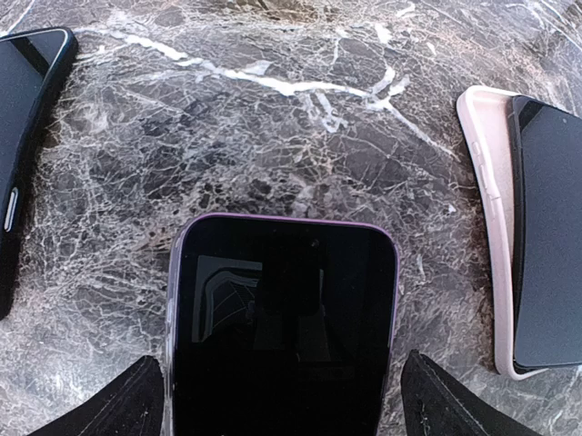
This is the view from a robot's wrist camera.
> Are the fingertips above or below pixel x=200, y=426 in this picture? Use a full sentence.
The fingertips appear above pixel x=200, y=426 in the picture.
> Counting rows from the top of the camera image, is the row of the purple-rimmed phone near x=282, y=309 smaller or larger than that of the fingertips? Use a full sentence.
The row number is smaller for the purple-rimmed phone near x=282, y=309.
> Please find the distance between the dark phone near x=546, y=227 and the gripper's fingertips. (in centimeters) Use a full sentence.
The straight-line distance between the gripper tips and the dark phone near x=546, y=227 is 14.1 cm.
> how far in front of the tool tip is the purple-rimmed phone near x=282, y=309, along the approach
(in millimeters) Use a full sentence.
Projected onto the approach axis, the distance from the fingertips to the purple-rimmed phone near x=282, y=309 comes to 10 mm.
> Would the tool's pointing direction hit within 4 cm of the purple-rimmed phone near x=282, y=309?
yes
